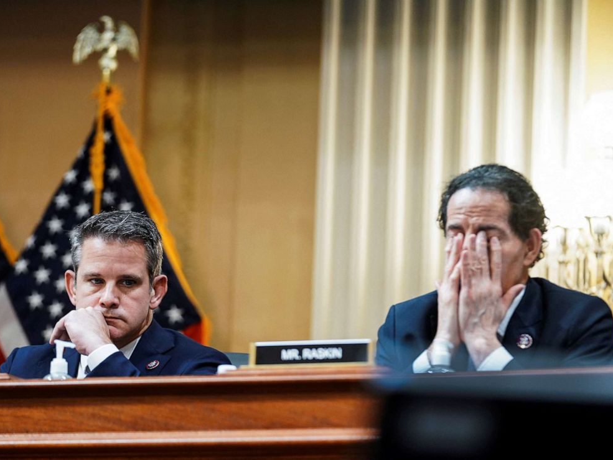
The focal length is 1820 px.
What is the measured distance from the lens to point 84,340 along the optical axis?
185 inches

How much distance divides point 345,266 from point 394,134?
2.92 ft

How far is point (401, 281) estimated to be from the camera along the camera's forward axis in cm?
1123

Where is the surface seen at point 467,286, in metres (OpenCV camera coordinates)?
(0.49, 0.17, 5.54)

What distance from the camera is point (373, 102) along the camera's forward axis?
37.9 ft

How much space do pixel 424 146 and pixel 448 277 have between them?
5811 mm

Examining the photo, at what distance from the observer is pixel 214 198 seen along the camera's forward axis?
12079mm

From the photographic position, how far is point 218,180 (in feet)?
39.7

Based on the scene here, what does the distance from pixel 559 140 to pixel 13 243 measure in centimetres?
361

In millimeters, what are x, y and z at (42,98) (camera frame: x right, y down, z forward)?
(-1764, -882, 12155)

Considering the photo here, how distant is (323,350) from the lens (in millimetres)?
3673

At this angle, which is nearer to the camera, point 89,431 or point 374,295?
point 89,431

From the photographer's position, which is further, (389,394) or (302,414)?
(302,414)

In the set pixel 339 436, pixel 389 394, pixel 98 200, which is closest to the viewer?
pixel 389 394

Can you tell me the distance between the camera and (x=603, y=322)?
5077 mm

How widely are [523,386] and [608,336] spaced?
407 centimetres

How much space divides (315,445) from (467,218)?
2334 millimetres

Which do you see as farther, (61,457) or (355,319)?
(355,319)

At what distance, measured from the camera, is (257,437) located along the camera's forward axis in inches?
137

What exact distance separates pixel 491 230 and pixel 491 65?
234 inches

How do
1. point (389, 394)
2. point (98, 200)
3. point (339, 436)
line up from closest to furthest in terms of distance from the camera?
point (389, 394)
point (339, 436)
point (98, 200)

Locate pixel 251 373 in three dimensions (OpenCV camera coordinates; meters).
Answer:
(-0.11, 0.29, 3.64)

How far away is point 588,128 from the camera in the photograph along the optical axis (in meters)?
10.2
